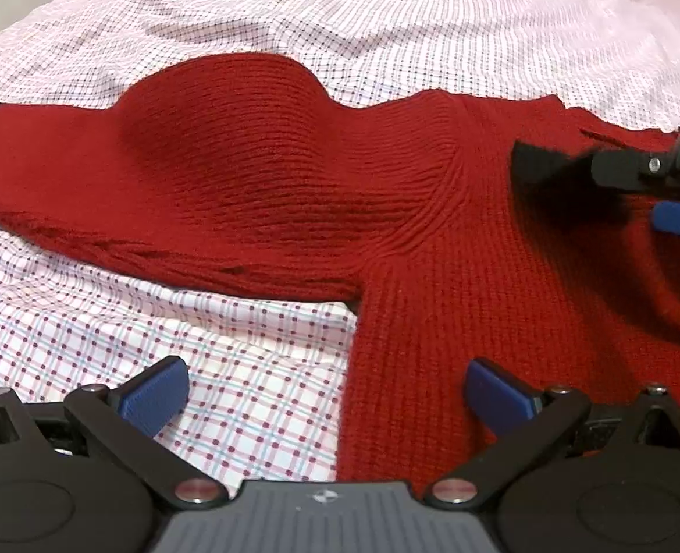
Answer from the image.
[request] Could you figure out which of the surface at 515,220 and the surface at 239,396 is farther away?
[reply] The surface at 515,220.
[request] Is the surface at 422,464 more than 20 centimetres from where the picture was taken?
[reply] No.
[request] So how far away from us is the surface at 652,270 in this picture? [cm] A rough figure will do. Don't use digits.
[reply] Nineteen centimetres.
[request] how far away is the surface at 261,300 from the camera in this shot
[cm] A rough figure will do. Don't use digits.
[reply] Eighteen centimetres.
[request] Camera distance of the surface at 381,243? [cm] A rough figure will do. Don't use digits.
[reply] Twenty centimetres.
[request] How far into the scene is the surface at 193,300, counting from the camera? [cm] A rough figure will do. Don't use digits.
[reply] Eighteen centimetres.
